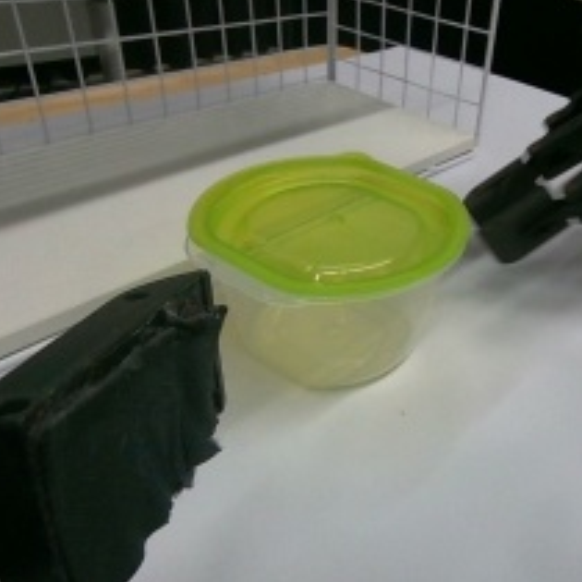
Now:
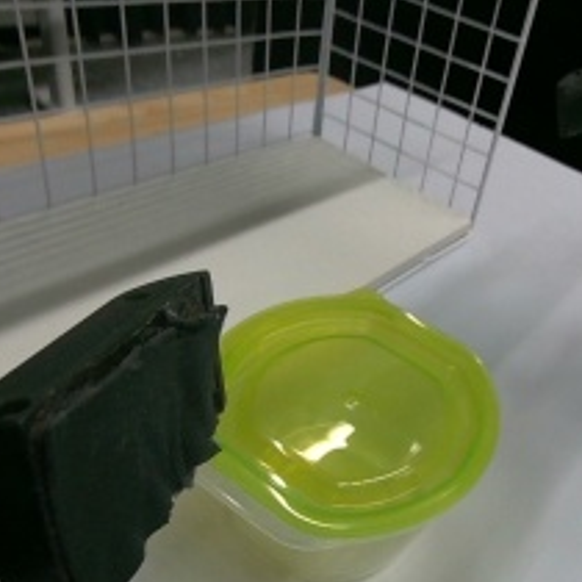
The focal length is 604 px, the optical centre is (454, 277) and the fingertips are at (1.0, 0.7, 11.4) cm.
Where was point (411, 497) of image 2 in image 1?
[385, 273]
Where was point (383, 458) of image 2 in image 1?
[362, 256]
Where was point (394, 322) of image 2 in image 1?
[381, 175]
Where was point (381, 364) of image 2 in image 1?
[365, 202]
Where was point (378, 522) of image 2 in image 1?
[350, 284]
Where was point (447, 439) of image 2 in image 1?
[421, 244]
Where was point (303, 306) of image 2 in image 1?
[298, 162]
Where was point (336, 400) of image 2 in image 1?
[323, 222]
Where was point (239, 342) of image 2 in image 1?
[238, 182]
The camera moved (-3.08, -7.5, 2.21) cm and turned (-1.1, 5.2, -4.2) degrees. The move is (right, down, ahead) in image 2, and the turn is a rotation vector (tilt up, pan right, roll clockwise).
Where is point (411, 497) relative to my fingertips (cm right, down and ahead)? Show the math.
Same point in image 1: (385, 273)
Lens distortion: small
Without the rotation = (385, 273) rotated by (1.1, -5.2, 4.2) degrees = (330, 254)
Disparity in y = 254 − 497 = -243 px
Pixels from centre = 254 − 277 = -23 px
Depth = (focal length × move down − pixels from centre × move ahead) ÷ disparity = (604 × (-7.5) − (-23) × 2.21) ÷ (-243) = (-4530 − (-50.83)) ÷ (-243) = -4479.17 ÷ (-243) = 18.4 cm
Right of the camera = (x − centre x) × depth ÷ focal length = (411 − 454) × 18.4 ÷ 604 = -1.3 cm
Down from the camera = (y − centre y) × depth ÷ focal length = (497 − 277) × 18.4 ÷ 604 = 6.7 cm
From the fingertips = (right, down, depth) − fingertips = (-1.3, 6.7, 18.4) − (1.0, 0.7, 11.4) = (-2.3, 6.0, 7.0) cm
Between the fingers? no
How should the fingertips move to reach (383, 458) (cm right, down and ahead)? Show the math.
Same point in image 1: (362, 256)
Lens distortion: small
Without the rotation = (362, 256) rotated by (1.1, -5.2, 4.2) degrees = (307, 235)
Disparity in y = 235 − 458 = -223 px
Pixels from centre = 235 − 277 = -42 px
Depth = (focal length × move down − pixels from centre × move ahead) ÷ disparity = (604 × (-7.5) − (-42) × 2.21) ÷ (-223) = (-4530 − (-92.82)) ÷ (-223) = -4437.18 ÷ (-223) = 19.9 cm
Right of the camera = (x − centre x) × depth ÷ focal length = (383 − 454) × 19.9 ÷ 604 = -2.3 cm
Down from the camera = (y − centre y) × depth ÷ focal length = (458 − 277) × 19.9 ÷ 604 = 6.0 cm
From the fingertips = (right, down, depth) − fingertips = (-2.3, 6.0, 19.9) − (1.0, 0.7, 11.4) = (-3.3, 5.3, 8.5) cm
Between the fingers? no
